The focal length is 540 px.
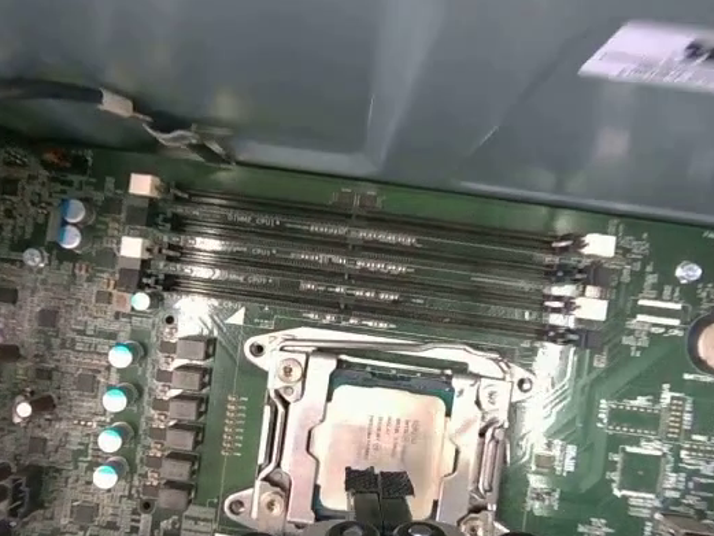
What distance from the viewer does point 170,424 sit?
0.189 m

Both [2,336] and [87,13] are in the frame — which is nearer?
[87,13]

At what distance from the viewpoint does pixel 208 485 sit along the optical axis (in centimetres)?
18.9

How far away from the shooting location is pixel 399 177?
18.8cm

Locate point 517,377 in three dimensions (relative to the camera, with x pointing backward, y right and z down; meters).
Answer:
(-0.192, 0.057, 0.039)

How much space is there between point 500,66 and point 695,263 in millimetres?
144

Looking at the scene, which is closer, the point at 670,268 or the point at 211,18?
the point at 211,18

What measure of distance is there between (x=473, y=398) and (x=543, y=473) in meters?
0.040

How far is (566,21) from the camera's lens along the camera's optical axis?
7.7 centimetres

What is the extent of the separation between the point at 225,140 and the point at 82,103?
0.047 metres

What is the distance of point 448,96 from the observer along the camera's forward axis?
0.366 feet

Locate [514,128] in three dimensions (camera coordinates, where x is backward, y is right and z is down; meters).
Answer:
(-0.125, 0.036, -0.032)

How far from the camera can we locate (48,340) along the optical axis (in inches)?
7.47

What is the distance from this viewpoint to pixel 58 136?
0.606 ft

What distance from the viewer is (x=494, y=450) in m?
0.186

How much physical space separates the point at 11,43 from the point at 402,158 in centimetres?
10.2

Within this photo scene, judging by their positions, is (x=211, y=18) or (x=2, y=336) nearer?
(x=211, y=18)

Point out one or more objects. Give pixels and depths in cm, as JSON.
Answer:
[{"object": "cpu", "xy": [380, 433], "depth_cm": 18.3}, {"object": "motherboard", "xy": [647, 446], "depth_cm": 19.3}]
